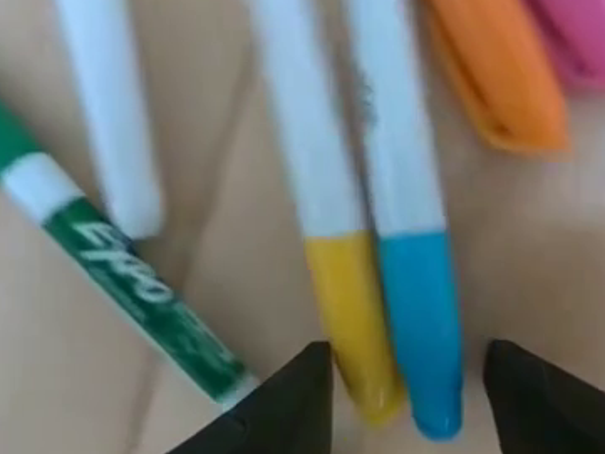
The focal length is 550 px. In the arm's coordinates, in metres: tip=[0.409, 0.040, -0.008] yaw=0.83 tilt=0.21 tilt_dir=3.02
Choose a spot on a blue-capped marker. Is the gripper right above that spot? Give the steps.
Blue-capped marker: pixel (399, 148)
Where the gripper would land: (410, 357)
Offset right in the image ≈ -0.003 m
Offset up in the image ≈ 0.040 m
Image right, in the arm's axes = (cos(yaw), sin(yaw)) = (cos(0.83), sin(0.83)) = (0.675, 0.738)
Image up, in the arm's axes = (-sin(yaw), cos(yaw)) = (-0.738, 0.675)
Move = offset right · image right + offset up · image up = -0.003 · (0.675, 0.738) + 0.040 · (-0.738, 0.675) = (-0.032, 0.025) m
Target = tip + move = (0.409, 0.040) + (-0.032, 0.025) = (0.377, 0.065) m
Length of the move = √((-0.032)² + 0.025²) = 0.041 m
Lined up (within 0.02 m)? 0.041 ≥ 0.02, so no
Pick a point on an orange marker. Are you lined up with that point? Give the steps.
Orange marker: pixel (485, 34)
Where the gripper would land: (410, 357)
Offset right in the image ≈ 0.010 m
Offset up in the image ≈ 0.058 m
Image right, in the arm's axes = (cos(yaw), sin(yaw)) = (cos(0.83), sin(0.83)) = (0.675, 0.738)
Image up, in the arm's axes = (-sin(yaw), cos(yaw)) = (-0.738, 0.675)
Move = offset right · image right + offset up · image up = 0.010 · (0.675, 0.738) + 0.058 · (-0.738, 0.675) = (-0.036, 0.047) m
Target = tip + move = (0.409, 0.040) + (-0.036, 0.047) = (0.373, 0.087) m
Length of the move = √((-0.036)² + 0.047²) = 0.059 m
Lined up (within 0.02 m)? 0.059 ≥ 0.02, so no
